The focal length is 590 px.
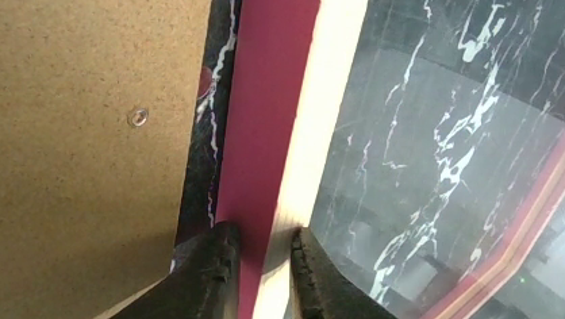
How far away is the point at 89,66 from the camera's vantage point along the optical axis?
0.093m

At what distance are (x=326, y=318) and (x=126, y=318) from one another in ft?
0.095

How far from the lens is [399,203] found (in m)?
0.249

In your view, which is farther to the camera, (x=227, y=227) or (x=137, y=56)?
(x=227, y=227)

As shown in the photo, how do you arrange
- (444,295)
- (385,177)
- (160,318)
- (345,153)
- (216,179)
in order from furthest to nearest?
(444,295) → (385,177) → (345,153) → (216,179) → (160,318)

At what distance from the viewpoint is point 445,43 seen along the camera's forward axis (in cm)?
19.1

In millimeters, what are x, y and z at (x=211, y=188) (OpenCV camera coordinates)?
(-17, 7, 142)

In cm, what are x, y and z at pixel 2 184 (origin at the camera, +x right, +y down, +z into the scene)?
(-4.6, 0.4, 9.3)

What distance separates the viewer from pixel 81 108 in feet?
0.315

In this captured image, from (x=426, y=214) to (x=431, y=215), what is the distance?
0.011 meters

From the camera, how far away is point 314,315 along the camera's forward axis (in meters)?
0.087

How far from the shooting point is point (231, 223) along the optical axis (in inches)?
5.70

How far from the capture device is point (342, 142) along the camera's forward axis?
180 mm

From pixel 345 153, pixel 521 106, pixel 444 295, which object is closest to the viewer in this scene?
pixel 345 153

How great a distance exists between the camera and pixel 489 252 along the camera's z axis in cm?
46.4

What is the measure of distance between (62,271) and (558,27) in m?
0.240

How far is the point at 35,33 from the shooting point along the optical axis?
83 millimetres

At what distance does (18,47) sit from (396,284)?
269 millimetres

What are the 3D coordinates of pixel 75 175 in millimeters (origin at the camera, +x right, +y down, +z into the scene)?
(-37, 3, 103)

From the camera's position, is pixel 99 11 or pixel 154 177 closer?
pixel 99 11

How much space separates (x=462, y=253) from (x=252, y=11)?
1.065 ft

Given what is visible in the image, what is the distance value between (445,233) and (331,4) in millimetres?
248

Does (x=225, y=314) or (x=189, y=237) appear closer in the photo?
(x=225, y=314)
